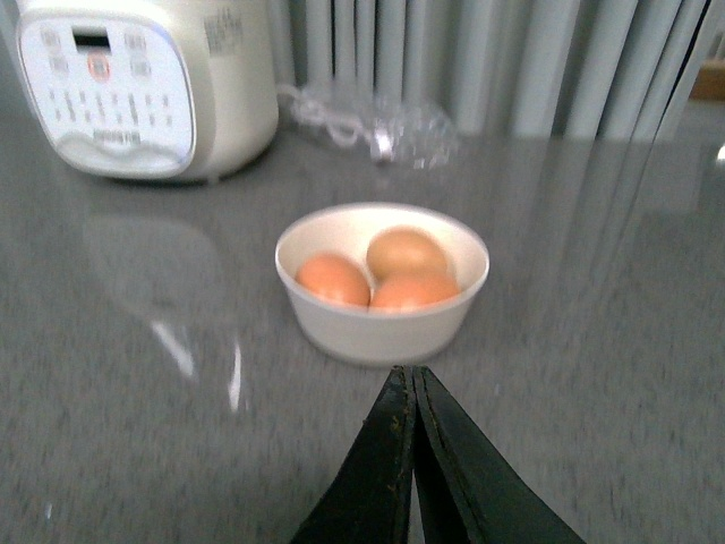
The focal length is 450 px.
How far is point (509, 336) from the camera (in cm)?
26.9
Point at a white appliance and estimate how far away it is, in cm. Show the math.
Pixel: (150, 90)
Opposite edges: (30, 90), (274, 90)
Span in pixels = 274 - 30 = 244 px
Physical span: about 22.7 cm
Distance from the camera = focal length * physical span / span in pixels = 450 * 22.7 / 244 = 41.9 cm
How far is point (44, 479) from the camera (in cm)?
18.4
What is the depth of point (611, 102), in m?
0.643
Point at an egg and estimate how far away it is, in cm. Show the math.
Pixel: (331, 277)
Opposite edges: (303, 263), (369, 296)
Span in pixels = sqrt((369 - 303)^2 + (296 - 263)^2) = 74 px
Physical span: about 4.2 cm
Distance from the camera = focal length * physical span / span in pixels = 450 * 4.2 / 74 = 25.5 cm
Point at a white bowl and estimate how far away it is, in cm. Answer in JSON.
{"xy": [356, 334], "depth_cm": 22.5}
